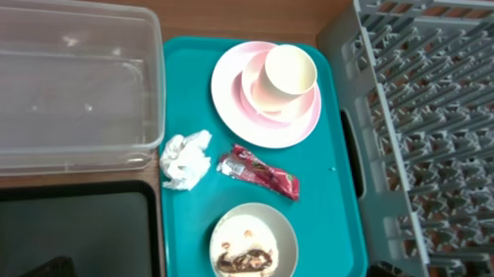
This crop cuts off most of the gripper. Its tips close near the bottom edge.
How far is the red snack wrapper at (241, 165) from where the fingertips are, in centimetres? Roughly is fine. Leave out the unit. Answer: 36
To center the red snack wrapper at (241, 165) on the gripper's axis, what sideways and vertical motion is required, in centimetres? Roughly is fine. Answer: right 3; down 13
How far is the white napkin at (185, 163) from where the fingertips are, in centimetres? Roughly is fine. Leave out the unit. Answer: 29
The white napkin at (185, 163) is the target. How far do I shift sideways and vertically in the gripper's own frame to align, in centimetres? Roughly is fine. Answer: left 5; down 9
